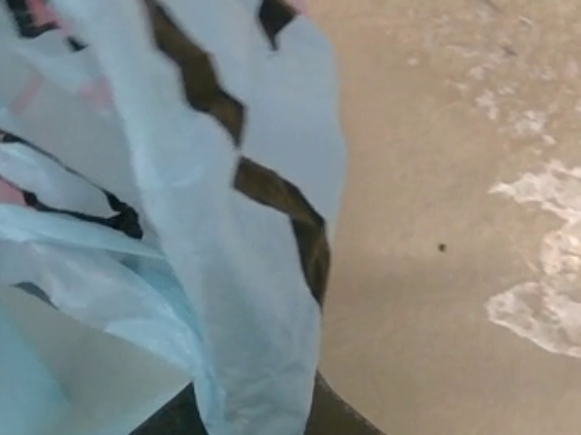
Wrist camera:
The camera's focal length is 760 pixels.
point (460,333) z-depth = 23.5 cm
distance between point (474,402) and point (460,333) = 2.1 cm
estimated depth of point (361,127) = 24.6 cm
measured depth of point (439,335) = 23.6 cm
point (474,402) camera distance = 23.2 cm
